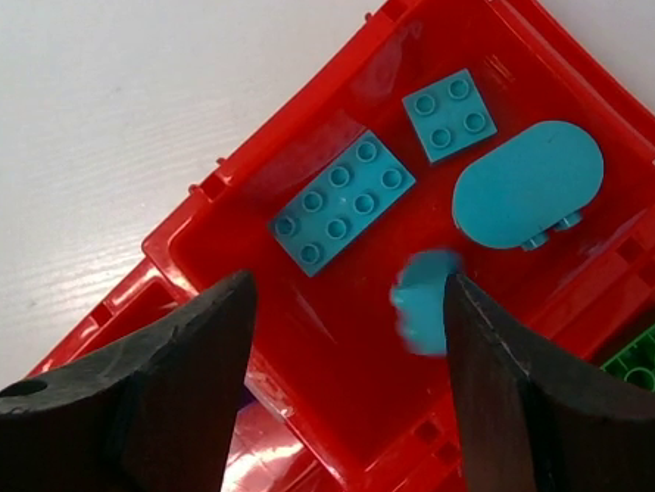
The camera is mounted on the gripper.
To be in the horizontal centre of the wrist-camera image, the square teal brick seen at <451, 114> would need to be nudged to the left.
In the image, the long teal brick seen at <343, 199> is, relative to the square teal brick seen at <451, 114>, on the left.
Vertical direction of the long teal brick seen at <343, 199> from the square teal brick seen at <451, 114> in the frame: down
